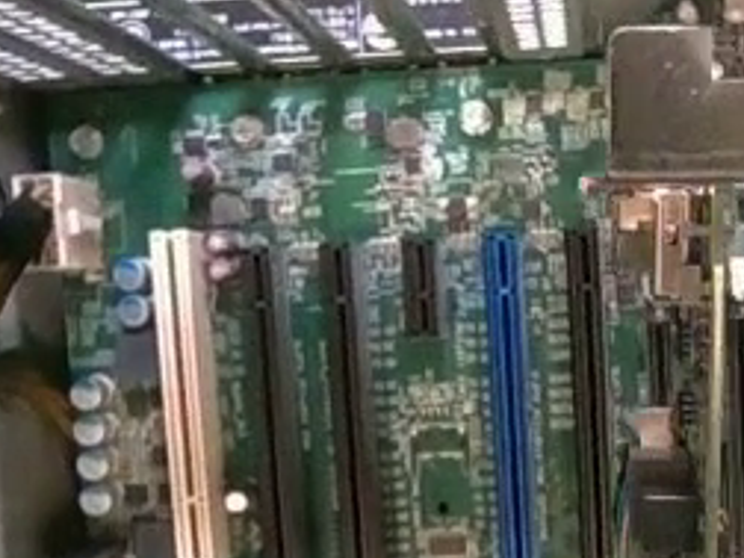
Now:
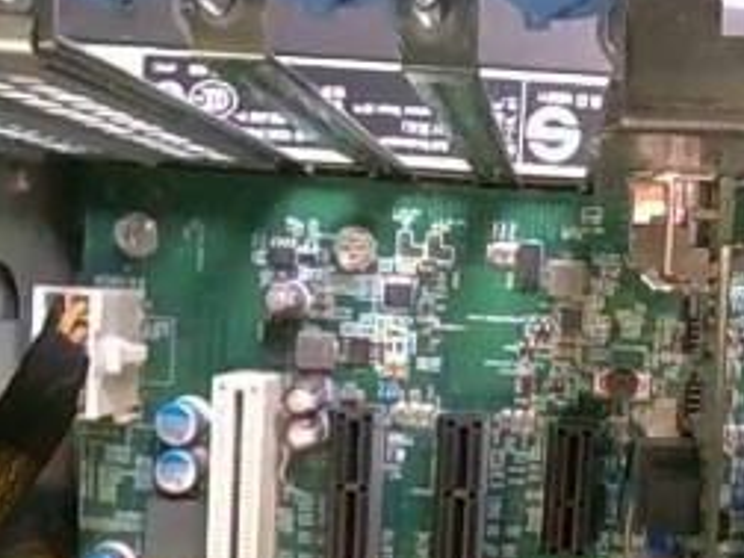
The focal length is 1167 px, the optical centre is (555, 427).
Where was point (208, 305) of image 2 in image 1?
[145, 188]
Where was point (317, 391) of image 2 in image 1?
[227, 237]
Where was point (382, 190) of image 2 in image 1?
[262, 86]
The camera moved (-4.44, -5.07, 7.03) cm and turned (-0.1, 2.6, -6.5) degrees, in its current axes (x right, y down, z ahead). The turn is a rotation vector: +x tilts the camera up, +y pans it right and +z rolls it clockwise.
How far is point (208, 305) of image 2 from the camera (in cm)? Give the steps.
Same point in image 1: (145, 188)
Lens distortion: small
Corrected for the turn = (145, 188) rotated by (0.1, -2.6, 6.5) degrees = (115, 133)
Shift in y = 133 - 305 = -172 px
Pixels from centre = 133 - 427 = -294 px
Depth = (focal length · move down - pixels from centre · move ahead) / shift = (1167 · (-5.07) - (-294) · 7.03) / (-172) = (-5916.69 - (-2066.82)) / (-172) = -3849.87 / (-172) = 22.4 cm
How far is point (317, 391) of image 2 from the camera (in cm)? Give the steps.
Same point in image 1: (227, 237)
Lens distortion: small
Corrected for the turn = (227, 237) rotated by (0.1, -2.6, 6.5) degrees = (193, 193)
Shift in y = 193 - 391 = -198 px
Pixels from centre = 193 - 427 = -234 px
Depth = (focal length · move down - pixels from centre · move ahead) / shift = (1167 · (-5.07) - (-234) · 7.03) / (-198) = (-5916.69 - (-1645.02)) / (-198) = -4271.67 / (-198) = 21.6 cm
